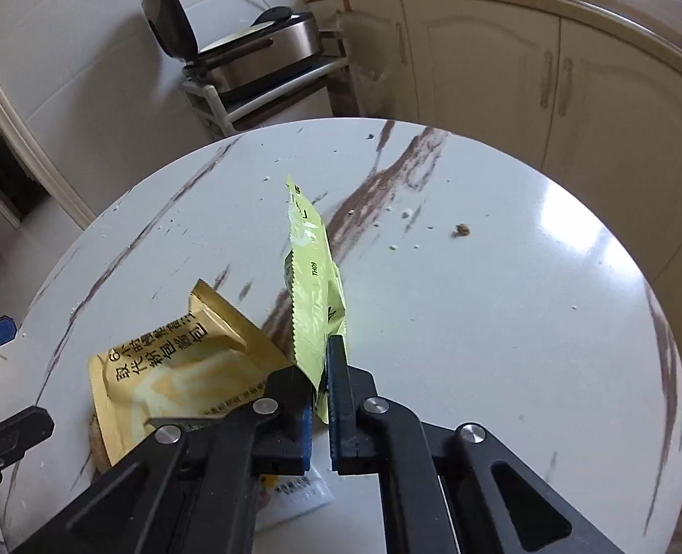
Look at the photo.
- Please estimate how far the spot at pixel [257, 66] lies from the spot at pixel [528, 255]. Report lengths in centimetres.
- Around 70.9 cm, point to point.
- Estimate depth: the spot at pixel [314, 496]. Report lengths in centimetres.
- The camera is 9.6 cm from the spot at pixel [314, 496].
- Pick the farther one: the spot at pixel [219, 52] or the spot at pixel [319, 181].
- Looks like the spot at pixel [219, 52].
